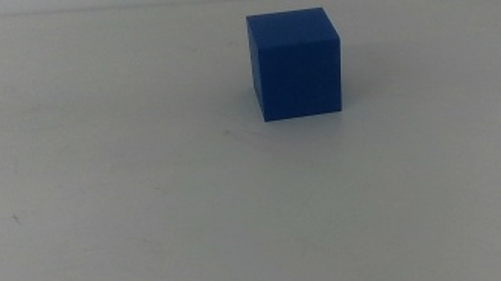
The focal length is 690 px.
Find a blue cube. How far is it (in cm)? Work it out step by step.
Pixel: (295, 63)
Edges: (290, 10), (303, 116)
Size in the image = √((303 − 290)² + (116 − 10)²) = 107 px
True size ≈ 7.0 cm
Distance = focal length × true size / size in the image = 690 × 7.0 / 107 = 45.1 cm
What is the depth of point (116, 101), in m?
0.478
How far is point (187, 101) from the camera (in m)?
0.475
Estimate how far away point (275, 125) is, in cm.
44.4
